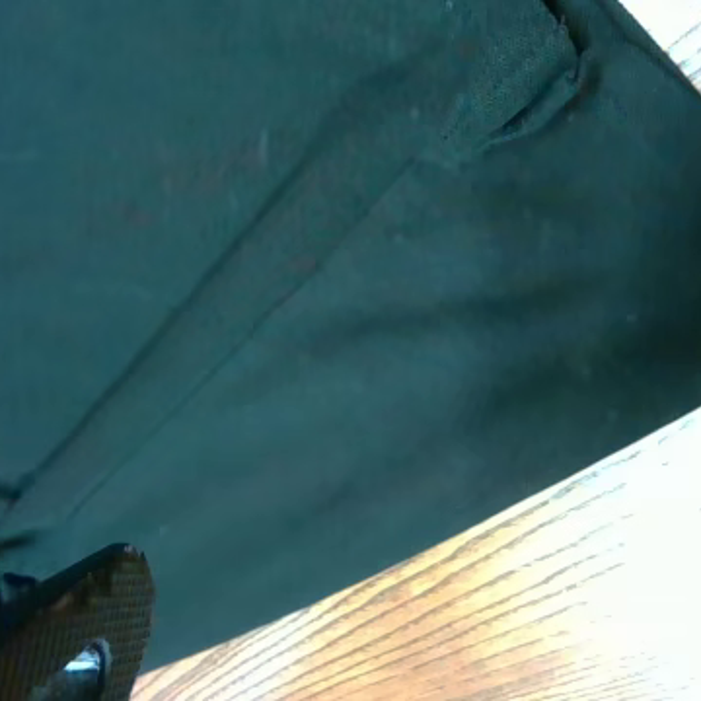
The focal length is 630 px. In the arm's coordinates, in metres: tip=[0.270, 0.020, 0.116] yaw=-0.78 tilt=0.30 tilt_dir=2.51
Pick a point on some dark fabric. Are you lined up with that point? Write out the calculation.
Dark fabric: pixel (287, 263)
Going straight down, the gripper lands at: (552, 290)
Gap right in the picture ≈ -0.095 m
Gap up in the picture ≈ -0.002 m
Picture right, in the arm's axes = (cos(yaw), sin(yaw)) = (cos(-0.78), sin(-0.78)) = (0.711, -0.703)
Picture up, in the arm's axes = (-sin(yaw), cos(yaw)) = (0.703, 0.711)
Move = gap right · picture right + gap up · picture up = -0.095 · (0.711, -0.703) + (-0.002) · (0.703, 0.711) = (-0.069, 0.065) m
Goal = tip + move = (0.270, 0.020) + (-0.069, 0.065) = (0.201, 0.085) m
Length of the move = √((-0.069)² + 0.065²) = 0.095 m
Lined up (within 0.02 m)? 0.095 ≥ 0.02, so no
